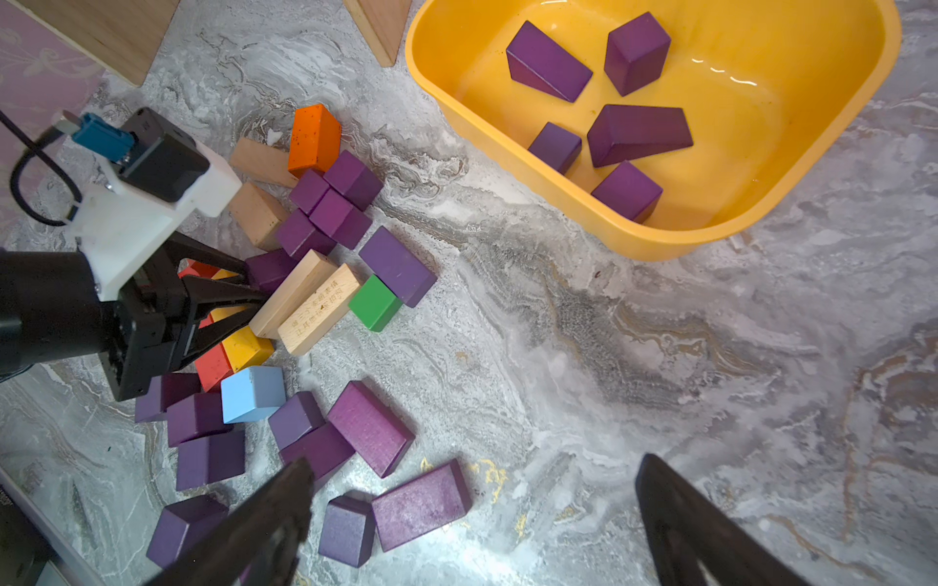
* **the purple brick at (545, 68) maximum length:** 6.4 cm.
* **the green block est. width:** 3.2 cm.
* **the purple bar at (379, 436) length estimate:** 6.0 cm.
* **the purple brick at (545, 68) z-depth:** 24.7 cm.
